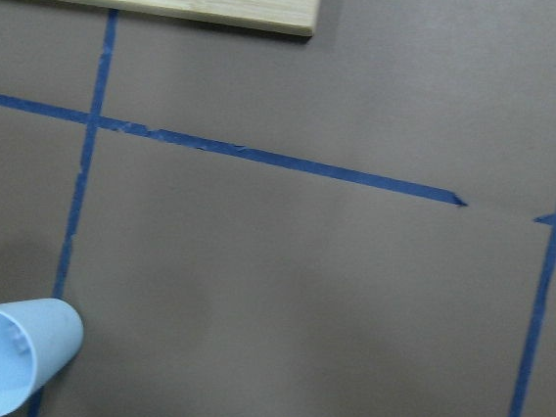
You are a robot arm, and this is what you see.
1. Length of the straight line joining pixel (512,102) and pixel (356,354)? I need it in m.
0.241 meters
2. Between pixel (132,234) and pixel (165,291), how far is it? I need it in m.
0.057 meters
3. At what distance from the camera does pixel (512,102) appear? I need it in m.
0.357 meters
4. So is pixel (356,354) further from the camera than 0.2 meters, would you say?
Yes
